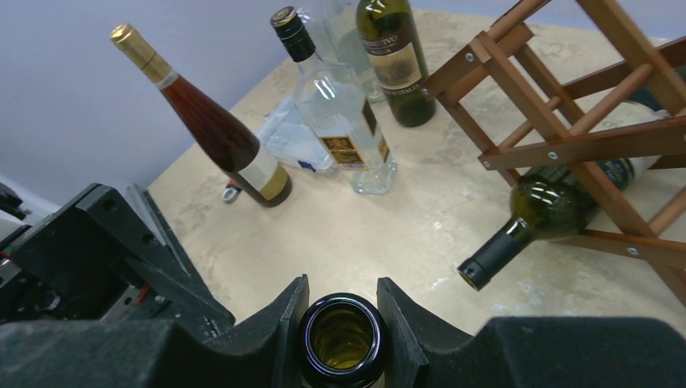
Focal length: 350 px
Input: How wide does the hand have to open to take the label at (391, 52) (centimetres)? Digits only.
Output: 6.1
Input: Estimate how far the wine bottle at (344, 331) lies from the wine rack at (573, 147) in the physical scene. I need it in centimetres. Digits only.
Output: 23.4
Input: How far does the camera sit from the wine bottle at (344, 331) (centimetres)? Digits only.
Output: 11.9
